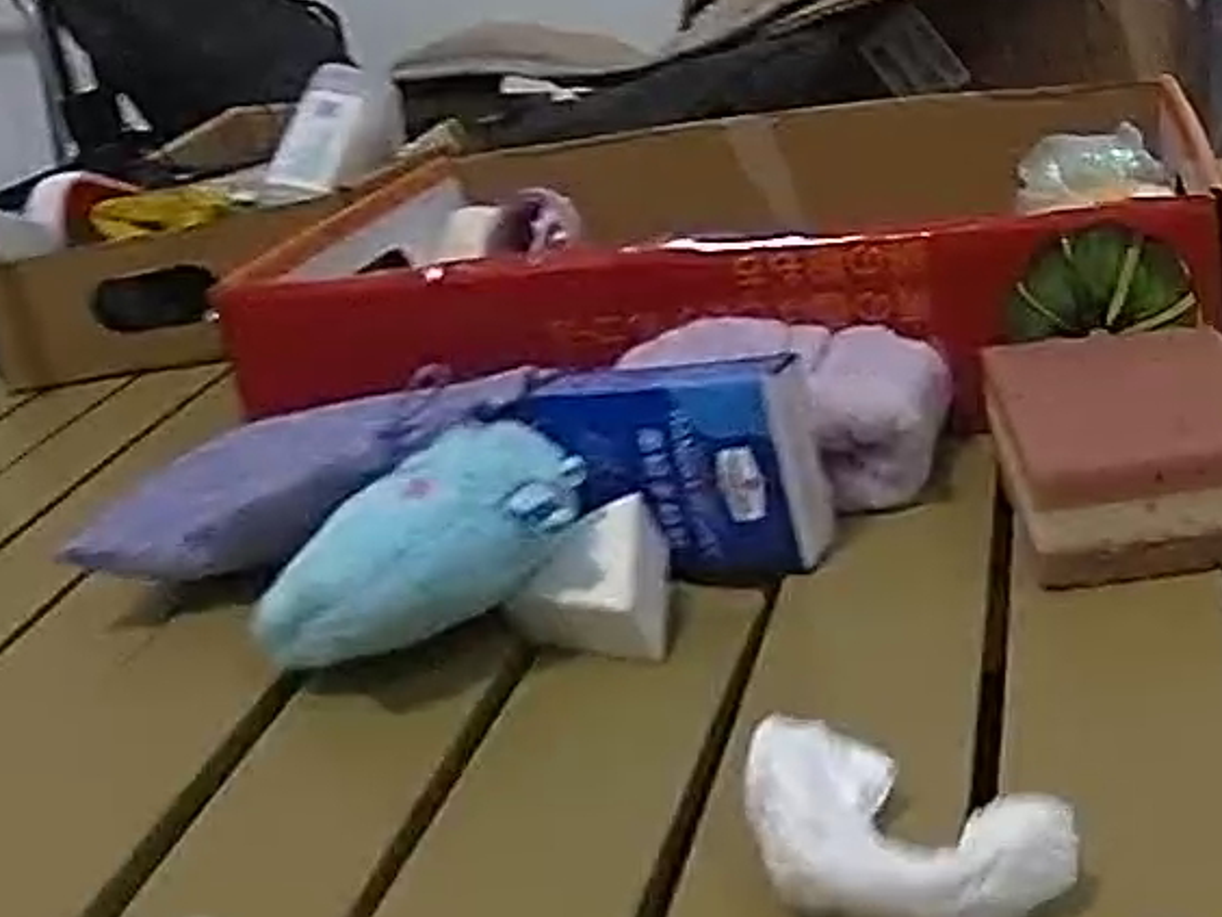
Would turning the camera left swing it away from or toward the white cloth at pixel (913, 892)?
away from

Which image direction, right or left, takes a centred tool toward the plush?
left

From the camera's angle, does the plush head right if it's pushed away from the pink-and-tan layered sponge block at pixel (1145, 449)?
no

